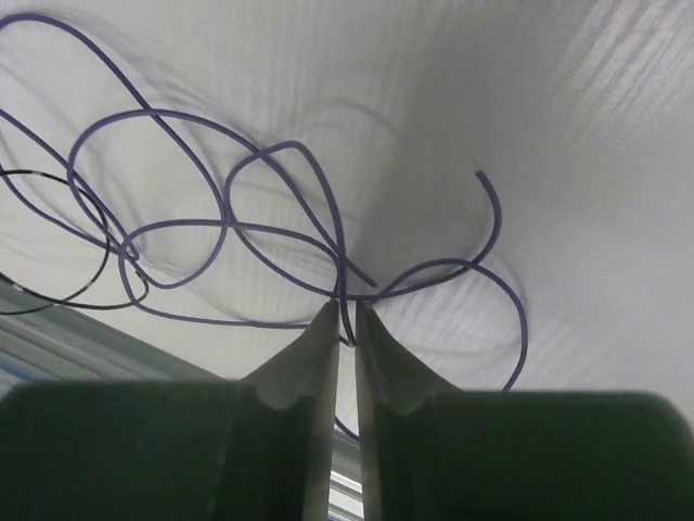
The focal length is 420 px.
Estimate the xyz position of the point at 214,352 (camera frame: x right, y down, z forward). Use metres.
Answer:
(-0.064, 0.041, 0.202)

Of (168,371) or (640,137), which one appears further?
(168,371)

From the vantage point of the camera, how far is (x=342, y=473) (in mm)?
234

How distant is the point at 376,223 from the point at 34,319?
227mm

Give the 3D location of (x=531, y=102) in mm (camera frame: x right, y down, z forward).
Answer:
(43, -39, 99)

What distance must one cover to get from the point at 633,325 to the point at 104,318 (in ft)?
0.754

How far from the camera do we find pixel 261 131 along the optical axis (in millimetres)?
126

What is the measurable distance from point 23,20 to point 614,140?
172mm

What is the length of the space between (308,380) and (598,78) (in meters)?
0.090

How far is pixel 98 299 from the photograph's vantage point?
207 millimetres

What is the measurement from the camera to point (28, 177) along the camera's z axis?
0.561ft

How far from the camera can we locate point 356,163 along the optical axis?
12.3 centimetres

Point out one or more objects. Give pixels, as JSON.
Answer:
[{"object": "black strand", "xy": [64, 302]}, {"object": "purple cable", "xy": [217, 185]}]

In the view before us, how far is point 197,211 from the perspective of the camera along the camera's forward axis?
0.152m

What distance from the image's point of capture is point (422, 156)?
11.5cm

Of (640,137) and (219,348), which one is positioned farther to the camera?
(219,348)

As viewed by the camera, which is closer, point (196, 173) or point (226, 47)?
point (226, 47)

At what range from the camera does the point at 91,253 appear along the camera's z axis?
7.38 inches
